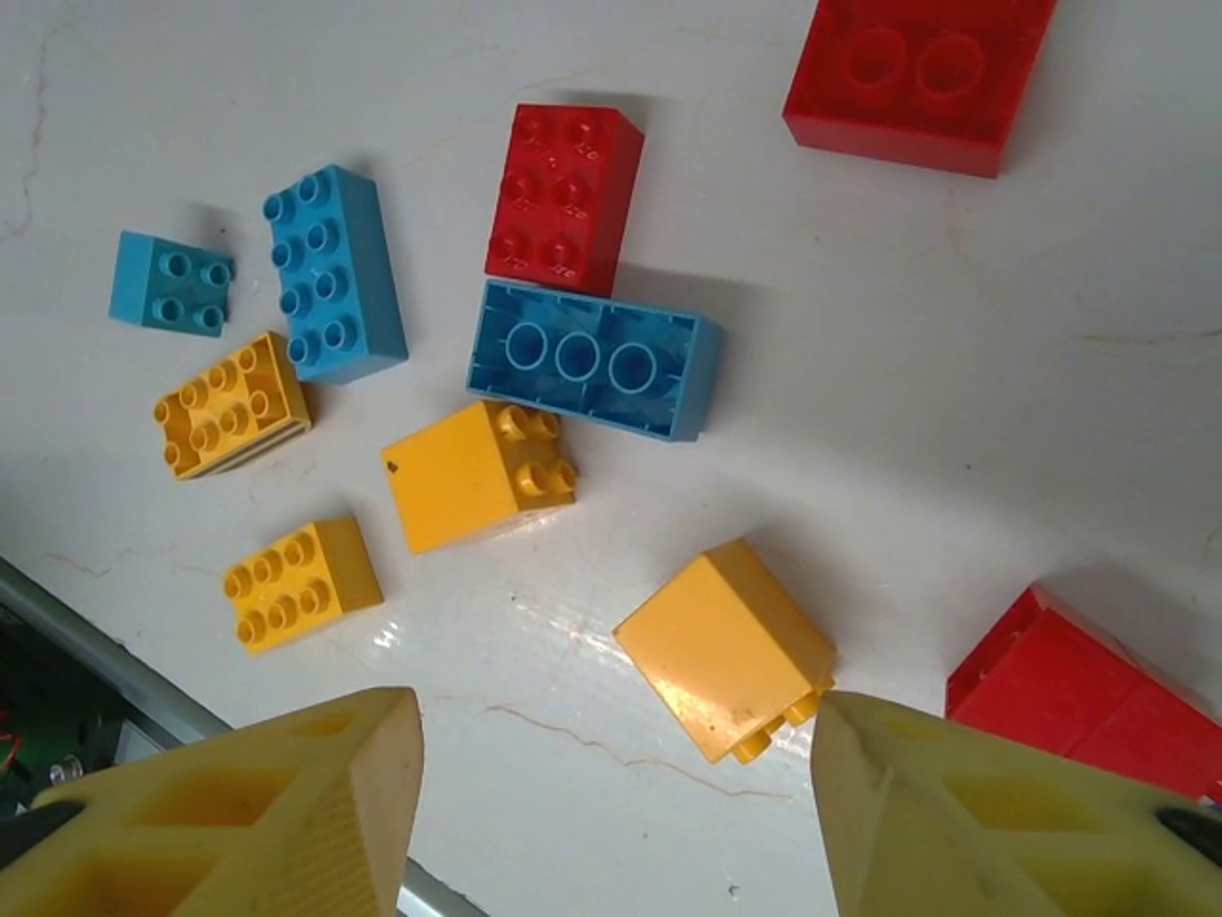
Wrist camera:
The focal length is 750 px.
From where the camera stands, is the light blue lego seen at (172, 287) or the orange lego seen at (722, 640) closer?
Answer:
orange lego
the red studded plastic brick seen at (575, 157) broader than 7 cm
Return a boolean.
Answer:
False
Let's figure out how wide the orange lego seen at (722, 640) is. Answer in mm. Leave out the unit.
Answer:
41
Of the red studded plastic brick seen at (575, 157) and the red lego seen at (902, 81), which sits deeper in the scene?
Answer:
red studded plastic brick
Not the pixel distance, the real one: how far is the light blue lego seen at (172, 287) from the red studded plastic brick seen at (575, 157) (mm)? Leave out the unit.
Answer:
164
